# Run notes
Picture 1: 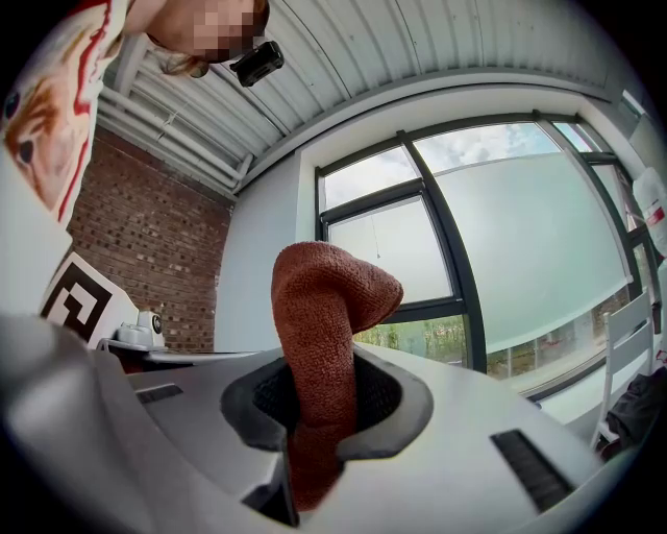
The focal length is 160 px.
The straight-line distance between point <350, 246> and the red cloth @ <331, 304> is 1.22 metres.
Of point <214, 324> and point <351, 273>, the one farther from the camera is point <214, 324>.
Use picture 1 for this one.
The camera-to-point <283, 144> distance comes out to 1.61 metres.
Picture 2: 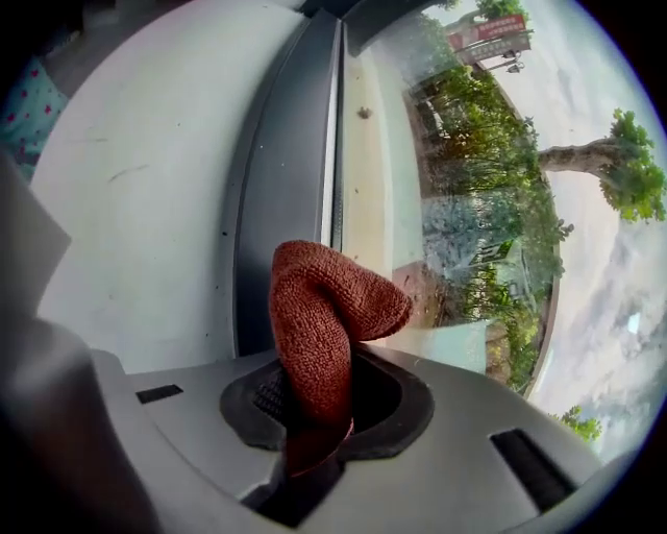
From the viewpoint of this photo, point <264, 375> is 0.06 metres away.
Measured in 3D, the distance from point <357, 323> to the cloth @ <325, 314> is 0.02 metres.
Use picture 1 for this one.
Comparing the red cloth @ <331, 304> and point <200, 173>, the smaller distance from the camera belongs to the red cloth @ <331, 304>.
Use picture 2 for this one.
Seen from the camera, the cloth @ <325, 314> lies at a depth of 0.08 metres.
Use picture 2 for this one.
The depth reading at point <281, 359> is 0.07 metres.
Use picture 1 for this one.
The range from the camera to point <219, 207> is 1.87 metres.
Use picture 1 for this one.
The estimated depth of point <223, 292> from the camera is 1.51 metres.
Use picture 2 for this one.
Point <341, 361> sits 0.07 metres from the camera.
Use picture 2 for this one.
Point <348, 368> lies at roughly 0.08 metres from the camera.
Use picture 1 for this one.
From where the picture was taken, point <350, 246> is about 1.28 metres away.
